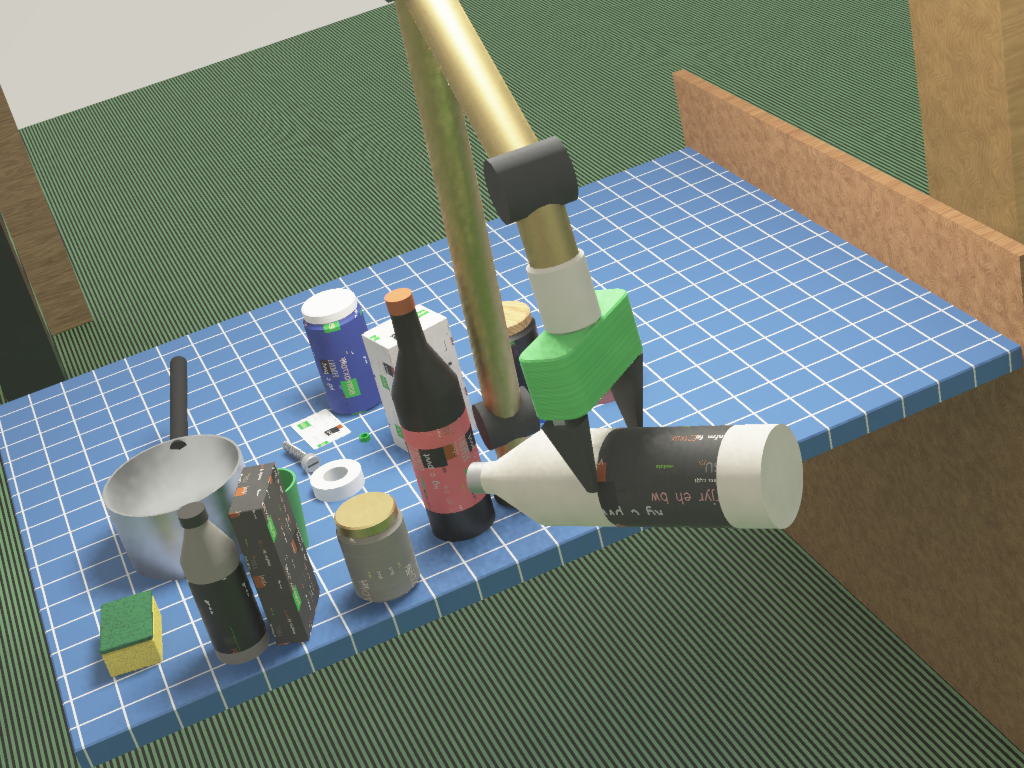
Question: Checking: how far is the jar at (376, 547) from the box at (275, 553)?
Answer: ~0.1 m

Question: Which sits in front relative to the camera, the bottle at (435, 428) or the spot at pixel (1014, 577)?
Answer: the bottle at (435, 428)

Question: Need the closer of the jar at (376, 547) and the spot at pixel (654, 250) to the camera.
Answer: the jar at (376, 547)

